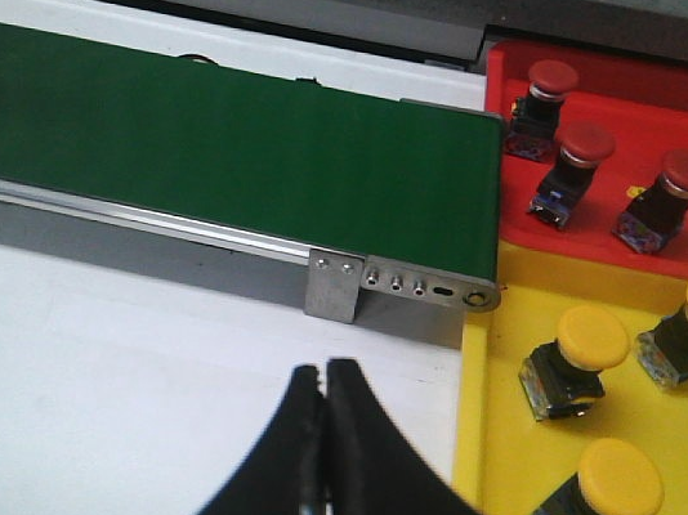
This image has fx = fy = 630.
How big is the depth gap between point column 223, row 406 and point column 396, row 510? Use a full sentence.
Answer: The depth of point column 223, row 406 exceeds that of point column 396, row 510 by 31.0 cm.
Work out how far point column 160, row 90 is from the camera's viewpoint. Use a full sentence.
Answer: The estimated depth of point column 160, row 90 from the camera is 44.4 cm.
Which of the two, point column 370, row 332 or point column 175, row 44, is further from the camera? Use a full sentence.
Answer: Comparing point column 370, row 332 with point column 175, row 44, the object at greater depth is point column 175, row 44.
